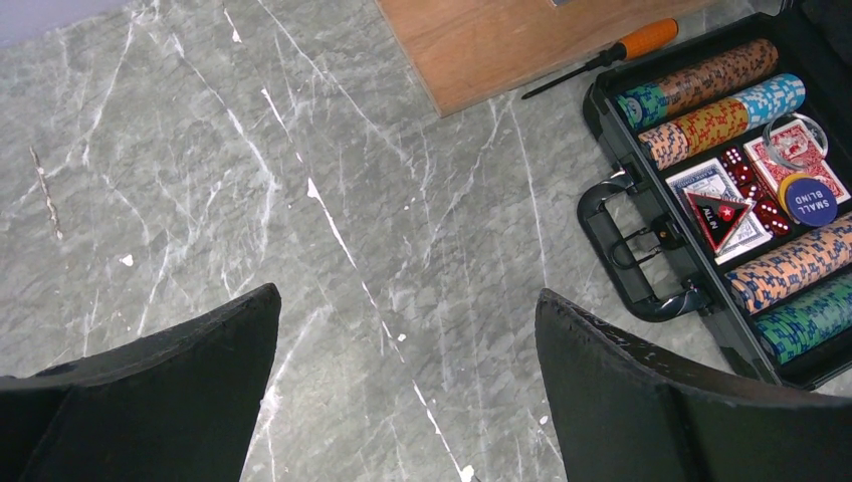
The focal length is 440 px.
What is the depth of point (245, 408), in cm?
11.9
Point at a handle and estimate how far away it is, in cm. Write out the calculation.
Position in the image: (655, 34)
Edge pixels: (625, 48), (677, 26)
Span in pixels = √((677 − 625)² + (48 − 26)²) = 56 px
Actual span ≈ 6.2 cm
Distance from the camera = focal length × actual span ÷ span in pixels = 440 × 6.2 ÷ 56 = 48.7 cm
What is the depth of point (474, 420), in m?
0.373
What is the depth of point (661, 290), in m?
0.411
